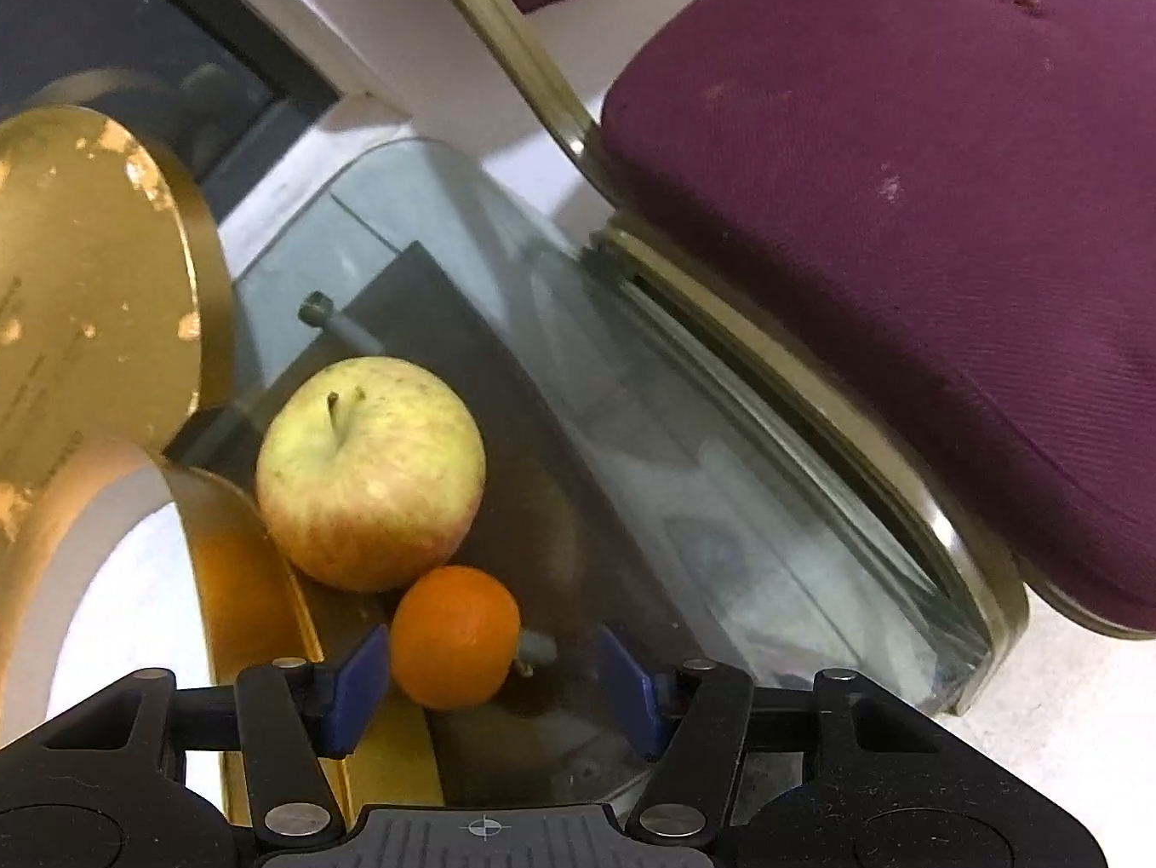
Let's figure out how wide the orange at (457, 624) is. In cm, please.

3.6 cm

Where along the depth axis is the apple at (372, 463), counting from the camera? In cm, please.

18.2 cm

20 cm of clearance, enough for the apple at (372, 463)? True or false?

true

What's the 3D distance the apple at (372, 463) to the orange at (457, 624)? In cm, please.

5.2 cm

